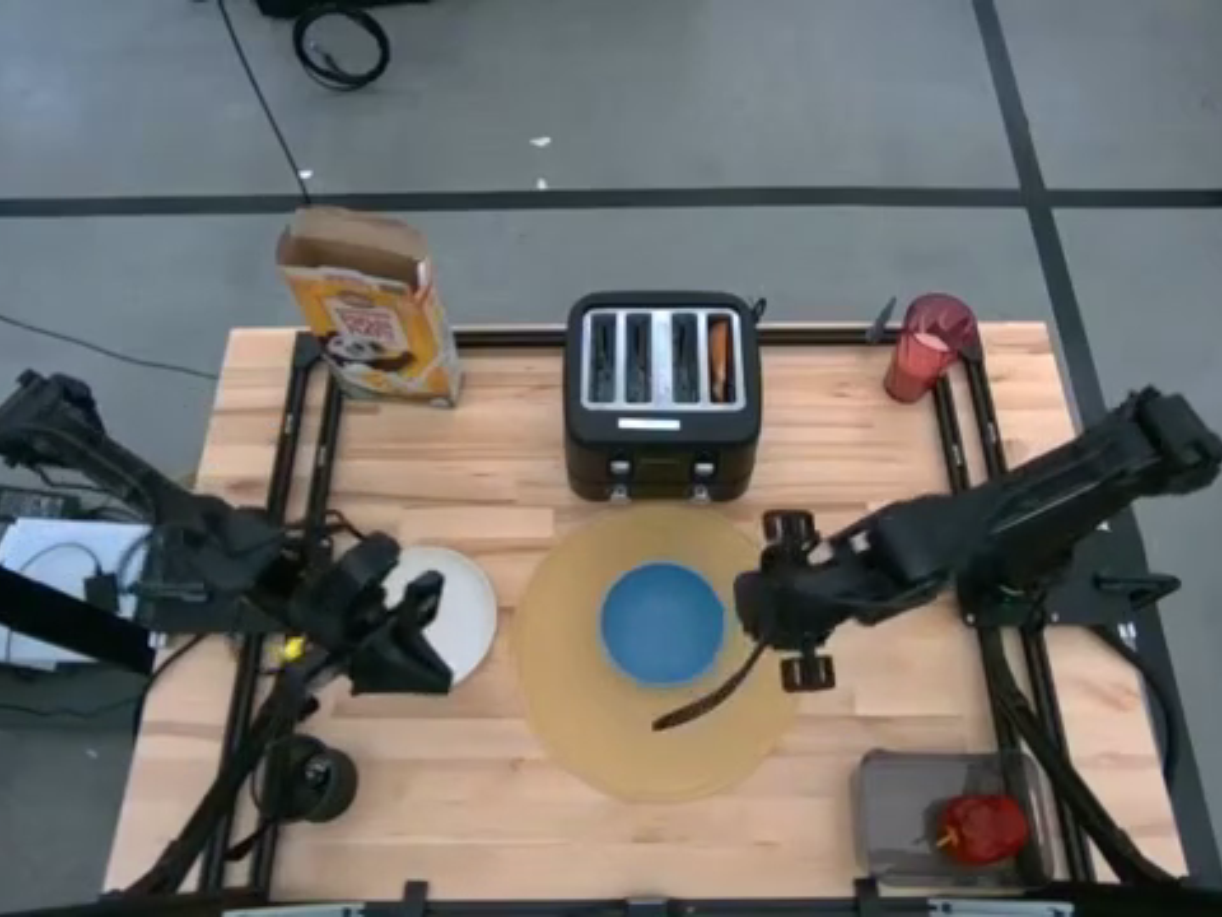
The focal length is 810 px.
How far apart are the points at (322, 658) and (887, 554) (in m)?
0.45
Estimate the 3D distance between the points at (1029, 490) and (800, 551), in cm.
24.1
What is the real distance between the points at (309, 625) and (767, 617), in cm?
38.7
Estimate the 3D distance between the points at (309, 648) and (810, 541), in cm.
48.3
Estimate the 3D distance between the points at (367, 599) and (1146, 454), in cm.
64.2
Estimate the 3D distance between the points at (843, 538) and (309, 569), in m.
0.47
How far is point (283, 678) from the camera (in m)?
0.60
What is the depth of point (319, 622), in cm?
67.1
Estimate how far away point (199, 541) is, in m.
0.63
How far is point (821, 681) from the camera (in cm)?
78.8
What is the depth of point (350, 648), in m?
0.64
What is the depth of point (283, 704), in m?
0.61
